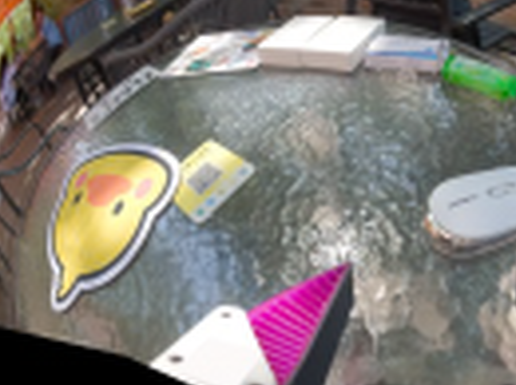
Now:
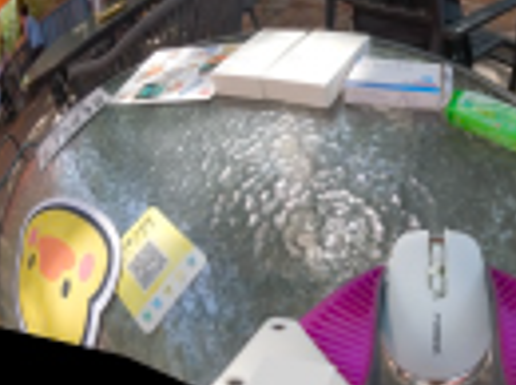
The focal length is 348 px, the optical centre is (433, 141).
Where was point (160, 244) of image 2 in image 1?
[216, 162]
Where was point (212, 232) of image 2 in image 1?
[260, 152]
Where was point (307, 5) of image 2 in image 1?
[327, 4]
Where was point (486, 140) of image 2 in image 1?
[471, 91]
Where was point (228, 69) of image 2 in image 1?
[271, 44]
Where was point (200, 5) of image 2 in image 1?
[234, 0]
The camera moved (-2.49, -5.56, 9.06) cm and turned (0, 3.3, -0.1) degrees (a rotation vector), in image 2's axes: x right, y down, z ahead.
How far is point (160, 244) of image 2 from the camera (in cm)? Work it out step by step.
Match in image 1: (216, 162)
Lens distortion: too large to triangulate
Depth by eye ≈ 19.0 cm
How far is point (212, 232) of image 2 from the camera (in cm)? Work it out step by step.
Match in image 1: (260, 152)
Lens distortion: too large to triangulate
Depth by eye ≈ 20.9 cm
